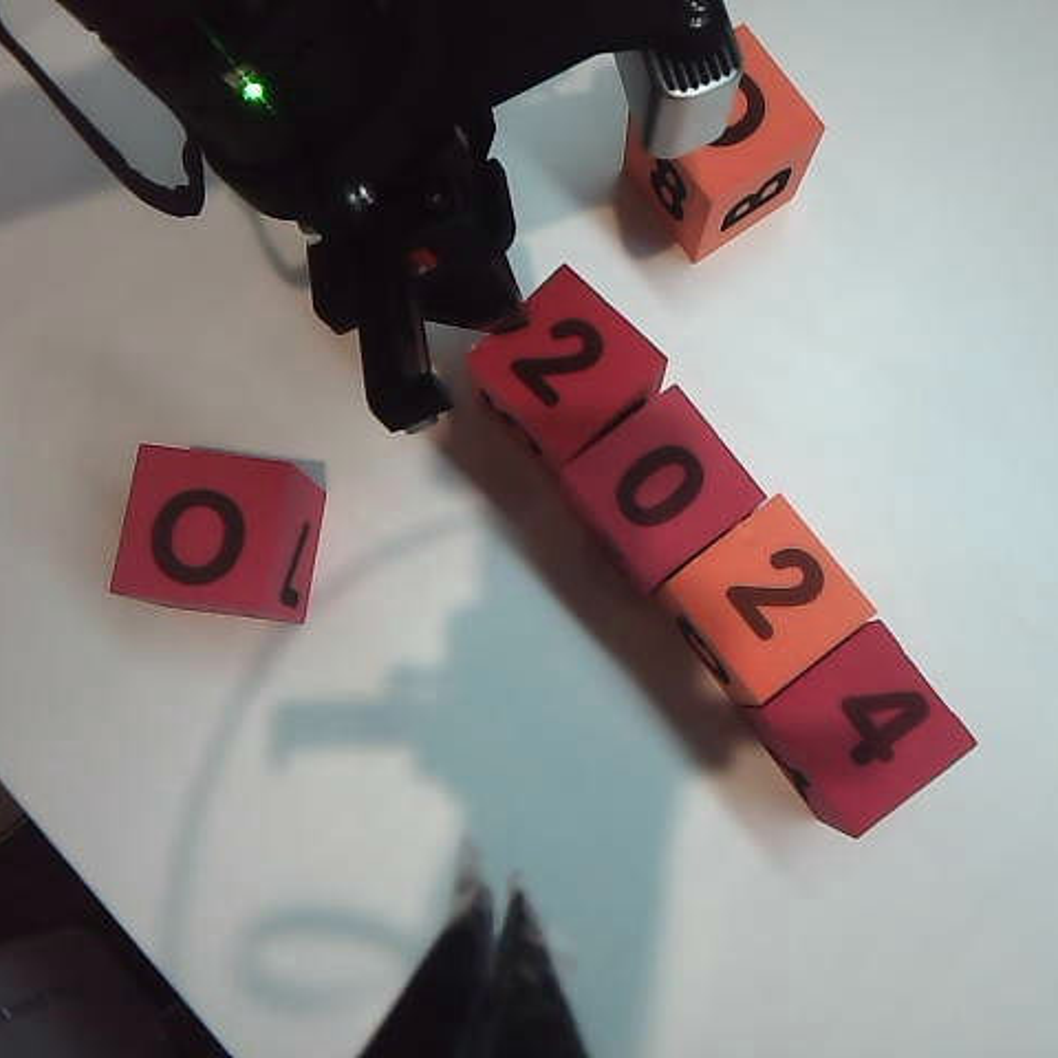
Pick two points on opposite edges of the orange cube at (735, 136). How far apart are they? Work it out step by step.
Physical size ≈ 6.6 cm
Opposite edges: (652, 203), (795, 88)
Size in the image = √((795 − 652)² + (203 − 88)²) = 184 px
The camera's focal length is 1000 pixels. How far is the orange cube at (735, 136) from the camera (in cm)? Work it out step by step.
Depth = focal length × physical size ÷ size in the image = 1000 × 6.6 ÷ 184 = 35.9 cm
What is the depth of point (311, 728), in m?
0.37
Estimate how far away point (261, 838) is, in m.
0.36
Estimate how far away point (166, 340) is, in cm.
39.1
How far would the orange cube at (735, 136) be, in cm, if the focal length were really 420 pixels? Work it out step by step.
Depth = focal length × physical size ÷ size in the image = 420 × 6.6 ÷ 184 = 15.1 cm
